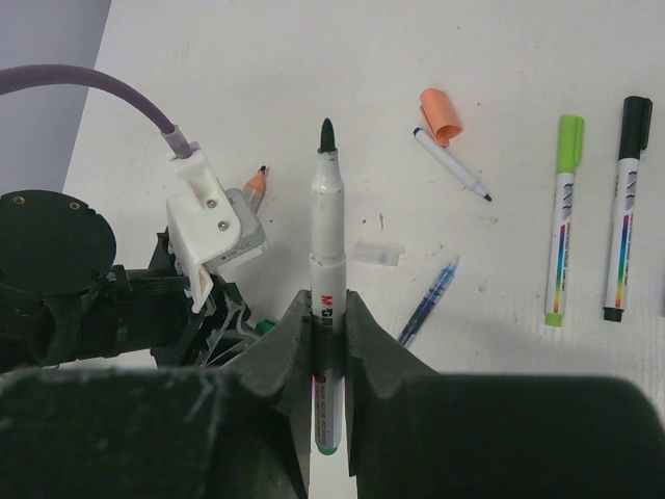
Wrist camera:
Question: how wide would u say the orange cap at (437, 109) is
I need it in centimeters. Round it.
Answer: 2 centimetres.

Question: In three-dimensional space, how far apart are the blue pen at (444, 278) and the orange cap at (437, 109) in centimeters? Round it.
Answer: 13 centimetres.

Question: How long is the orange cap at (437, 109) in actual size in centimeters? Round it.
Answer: 4 centimetres.

